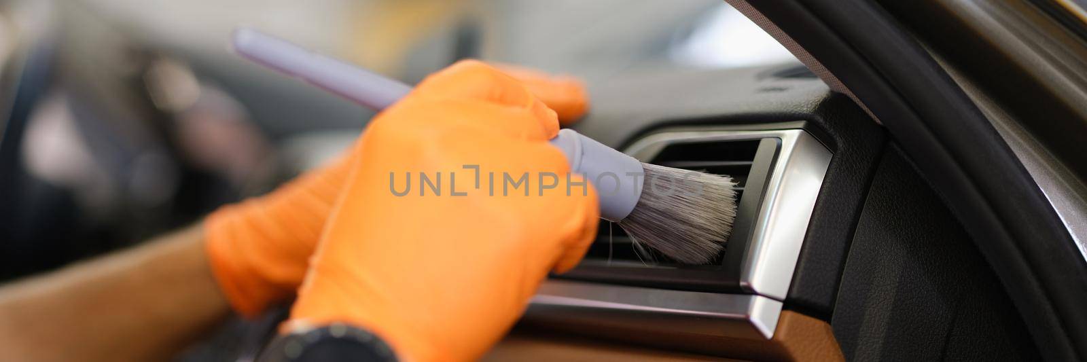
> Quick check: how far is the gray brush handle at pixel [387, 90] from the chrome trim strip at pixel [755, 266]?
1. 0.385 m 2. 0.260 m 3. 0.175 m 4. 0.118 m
3.
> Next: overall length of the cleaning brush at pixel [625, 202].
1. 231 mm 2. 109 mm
1.
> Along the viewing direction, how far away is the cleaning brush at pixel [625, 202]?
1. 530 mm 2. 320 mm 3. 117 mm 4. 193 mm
2.
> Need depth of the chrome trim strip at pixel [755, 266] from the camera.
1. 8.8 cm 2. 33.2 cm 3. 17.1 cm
2.
